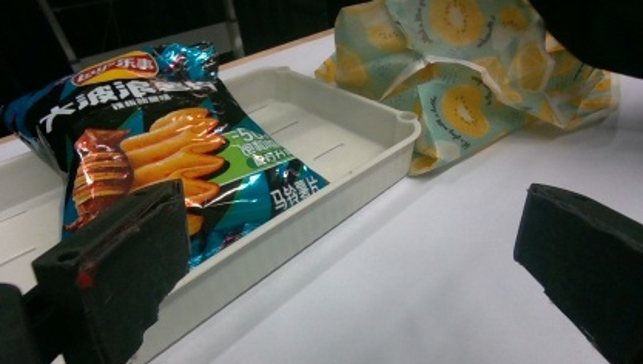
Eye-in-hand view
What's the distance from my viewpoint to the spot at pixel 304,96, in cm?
The spot at pixel 304,96 sits about 34.9 cm away.
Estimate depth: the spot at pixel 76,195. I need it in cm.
Approximately 16.9 cm.
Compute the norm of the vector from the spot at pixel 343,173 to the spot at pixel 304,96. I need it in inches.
Looks like 4.6 in.
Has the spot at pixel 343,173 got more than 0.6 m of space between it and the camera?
no
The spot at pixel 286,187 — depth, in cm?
Estimated at 20.7 cm.
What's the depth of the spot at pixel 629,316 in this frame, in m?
Maybe 0.062 m.
